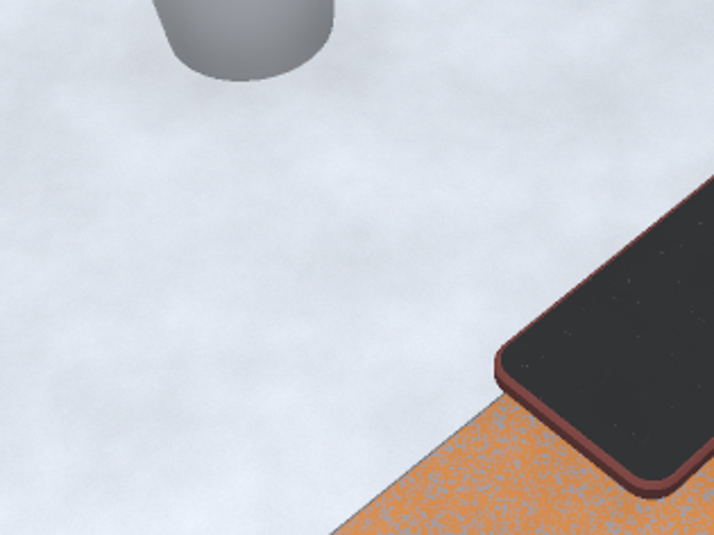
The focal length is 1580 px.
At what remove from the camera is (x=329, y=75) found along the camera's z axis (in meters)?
0.573

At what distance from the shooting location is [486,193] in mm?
530

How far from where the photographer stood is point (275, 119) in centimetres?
56.1

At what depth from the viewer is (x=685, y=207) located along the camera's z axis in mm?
508

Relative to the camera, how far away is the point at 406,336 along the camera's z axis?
0.493 m

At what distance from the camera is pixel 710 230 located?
1.643 feet
